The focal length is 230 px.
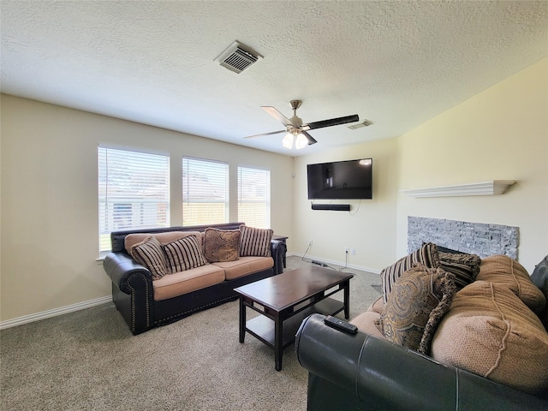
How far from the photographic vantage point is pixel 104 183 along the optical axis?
304cm

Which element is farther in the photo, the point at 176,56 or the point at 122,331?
the point at 122,331

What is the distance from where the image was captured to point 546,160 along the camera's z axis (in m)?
1.77

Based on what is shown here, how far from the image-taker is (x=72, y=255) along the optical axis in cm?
279

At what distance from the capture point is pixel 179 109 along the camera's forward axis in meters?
2.80

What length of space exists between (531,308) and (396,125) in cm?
284

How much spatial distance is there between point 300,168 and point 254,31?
160 inches

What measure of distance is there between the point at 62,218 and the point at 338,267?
4457 mm

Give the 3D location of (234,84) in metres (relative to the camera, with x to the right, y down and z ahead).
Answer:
(-0.39, -1.18, 2.20)

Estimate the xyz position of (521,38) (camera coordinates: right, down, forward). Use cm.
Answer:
(172, -116, 157)

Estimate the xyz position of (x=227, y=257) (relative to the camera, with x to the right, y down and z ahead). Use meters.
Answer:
(-0.68, 0.75, 3.29)

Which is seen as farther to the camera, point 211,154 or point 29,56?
point 211,154

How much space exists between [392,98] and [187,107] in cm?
237

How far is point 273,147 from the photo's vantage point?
4.70 metres

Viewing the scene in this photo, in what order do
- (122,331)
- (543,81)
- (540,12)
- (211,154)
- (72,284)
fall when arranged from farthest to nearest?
(211,154)
(72,284)
(122,331)
(543,81)
(540,12)

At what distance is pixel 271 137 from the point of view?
3922 millimetres

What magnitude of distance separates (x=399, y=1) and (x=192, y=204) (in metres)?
3.56

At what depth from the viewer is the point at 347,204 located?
183 inches

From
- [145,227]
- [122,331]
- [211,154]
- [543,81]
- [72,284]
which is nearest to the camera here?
[543,81]

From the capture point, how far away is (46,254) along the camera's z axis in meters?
2.64

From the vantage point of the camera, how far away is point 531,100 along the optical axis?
1873 mm

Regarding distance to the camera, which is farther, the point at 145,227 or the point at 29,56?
the point at 145,227

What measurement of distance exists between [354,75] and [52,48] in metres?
2.42
